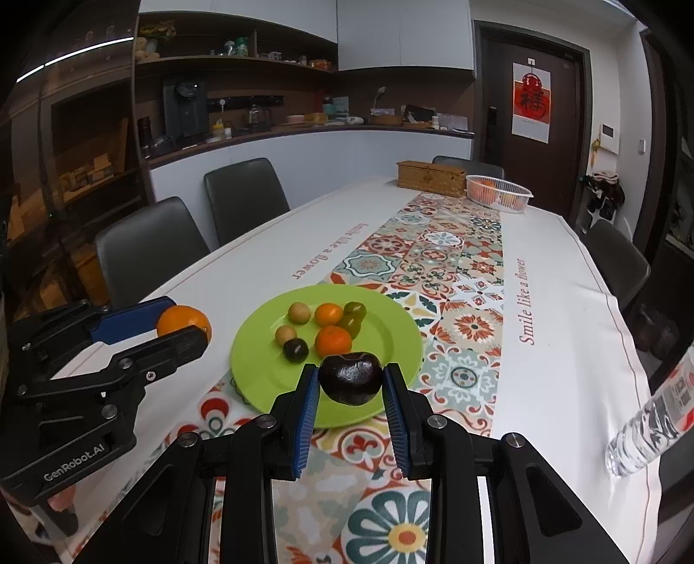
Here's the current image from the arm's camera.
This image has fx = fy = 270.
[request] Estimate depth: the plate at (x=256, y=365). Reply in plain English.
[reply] The camera sees the plate at (x=256, y=365) at a depth of 27.8 cm.
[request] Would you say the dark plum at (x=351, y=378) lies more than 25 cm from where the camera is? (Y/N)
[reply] N
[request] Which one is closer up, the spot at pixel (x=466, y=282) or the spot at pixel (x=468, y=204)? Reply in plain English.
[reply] Comparing the spot at pixel (x=466, y=282) and the spot at pixel (x=468, y=204), the smaller distance from the camera belongs to the spot at pixel (x=466, y=282).
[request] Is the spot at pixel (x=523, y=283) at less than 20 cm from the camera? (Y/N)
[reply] N
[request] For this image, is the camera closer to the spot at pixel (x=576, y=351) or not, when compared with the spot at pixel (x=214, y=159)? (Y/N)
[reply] Y
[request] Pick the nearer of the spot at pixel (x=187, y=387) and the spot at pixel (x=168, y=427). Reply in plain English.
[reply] Out of the spot at pixel (x=187, y=387) and the spot at pixel (x=168, y=427), closest to the camera is the spot at pixel (x=168, y=427).
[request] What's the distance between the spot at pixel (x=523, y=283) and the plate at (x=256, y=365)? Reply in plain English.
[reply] distance from the spot at pixel (x=523, y=283) to the plate at (x=256, y=365) is roughly 45.9 cm
